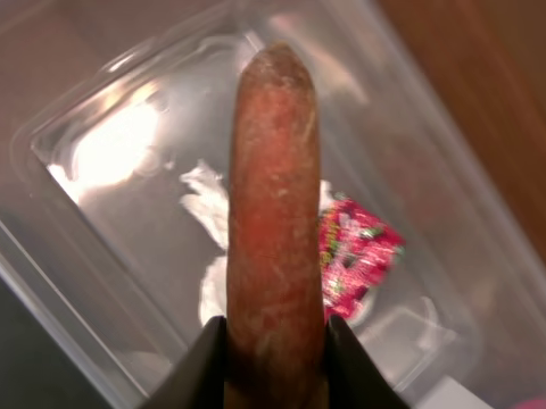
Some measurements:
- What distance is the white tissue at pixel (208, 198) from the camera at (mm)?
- approximately 260 millimetres
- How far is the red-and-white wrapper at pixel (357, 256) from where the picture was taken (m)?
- approximately 0.270 metres
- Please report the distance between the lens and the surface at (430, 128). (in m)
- approximately 0.299 metres
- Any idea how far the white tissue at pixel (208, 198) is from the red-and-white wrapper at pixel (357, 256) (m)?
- approximately 0.116 metres
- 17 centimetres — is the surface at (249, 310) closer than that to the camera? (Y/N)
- Y
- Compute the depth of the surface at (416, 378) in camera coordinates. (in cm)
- approximately 28.5 centimetres
